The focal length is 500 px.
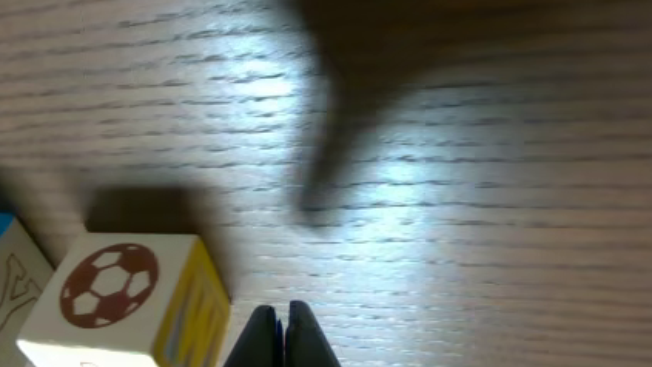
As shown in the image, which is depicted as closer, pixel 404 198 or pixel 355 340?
pixel 404 198

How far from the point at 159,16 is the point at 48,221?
0.217 ft

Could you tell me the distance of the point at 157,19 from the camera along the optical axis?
0.076 metres

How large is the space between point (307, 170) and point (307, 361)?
0.114 feet

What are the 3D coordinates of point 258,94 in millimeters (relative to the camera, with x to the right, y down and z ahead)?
(-12, -15, 83)

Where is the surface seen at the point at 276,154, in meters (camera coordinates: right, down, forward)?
(-0.009, -0.005, 0.091)

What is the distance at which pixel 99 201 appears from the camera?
10.6 centimetres

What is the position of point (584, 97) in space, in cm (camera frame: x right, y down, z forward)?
(3.8, -1.3, 7.7)

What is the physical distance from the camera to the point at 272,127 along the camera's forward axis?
0.087 m

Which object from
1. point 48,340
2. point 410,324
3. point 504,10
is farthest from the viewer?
point 410,324

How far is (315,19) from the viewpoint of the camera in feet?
0.239

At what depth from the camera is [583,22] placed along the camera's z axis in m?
0.069

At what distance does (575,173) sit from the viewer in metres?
0.086

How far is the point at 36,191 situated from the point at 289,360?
2.86 inches

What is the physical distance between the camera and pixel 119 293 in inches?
3.84

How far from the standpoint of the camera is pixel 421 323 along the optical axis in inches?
4.74

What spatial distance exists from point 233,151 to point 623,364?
0.099 metres

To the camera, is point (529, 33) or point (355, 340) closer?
point (529, 33)

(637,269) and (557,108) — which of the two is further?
(637,269)

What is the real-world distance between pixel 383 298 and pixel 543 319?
34mm

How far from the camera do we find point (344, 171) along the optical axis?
0.302 ft

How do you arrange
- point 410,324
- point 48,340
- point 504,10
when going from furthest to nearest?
point 410,324 → point 48,340 → point 504,10

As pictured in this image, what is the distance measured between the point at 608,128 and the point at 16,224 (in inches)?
4.84
